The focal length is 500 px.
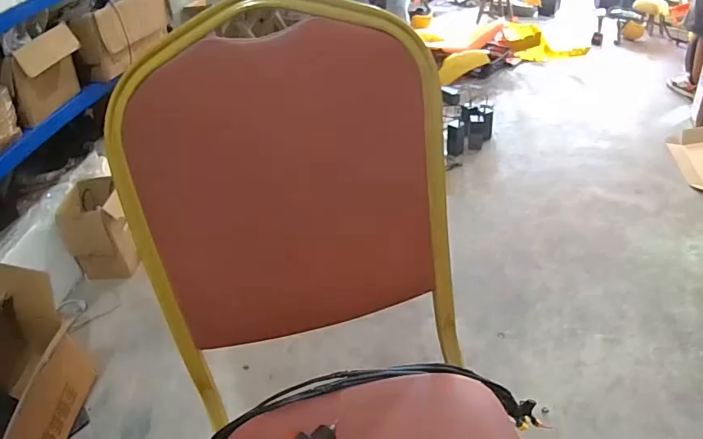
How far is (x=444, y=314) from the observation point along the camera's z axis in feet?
2.296

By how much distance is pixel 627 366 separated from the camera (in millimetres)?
1091

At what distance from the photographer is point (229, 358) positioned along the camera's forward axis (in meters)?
1.278

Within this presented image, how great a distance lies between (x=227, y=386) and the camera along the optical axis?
1.192 meters

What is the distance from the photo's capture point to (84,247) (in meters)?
1.480

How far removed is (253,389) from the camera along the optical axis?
1.158m

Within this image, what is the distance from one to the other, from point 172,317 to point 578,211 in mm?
1390

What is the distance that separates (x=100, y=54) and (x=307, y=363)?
113.7 centimetres

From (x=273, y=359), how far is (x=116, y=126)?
883 mm

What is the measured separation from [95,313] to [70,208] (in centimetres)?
34.2

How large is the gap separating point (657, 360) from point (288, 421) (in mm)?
995

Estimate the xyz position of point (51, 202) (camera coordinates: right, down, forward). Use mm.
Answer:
(-1008, -64, 1451)

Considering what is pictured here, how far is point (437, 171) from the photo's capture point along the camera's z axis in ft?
2.019

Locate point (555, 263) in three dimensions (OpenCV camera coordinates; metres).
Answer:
(0.597, 0.130, 1.388)

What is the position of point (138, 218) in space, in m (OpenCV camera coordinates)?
(-0.249, -0.003, 0.547)

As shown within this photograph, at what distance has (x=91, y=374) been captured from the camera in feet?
3.969

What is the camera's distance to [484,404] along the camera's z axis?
595mm
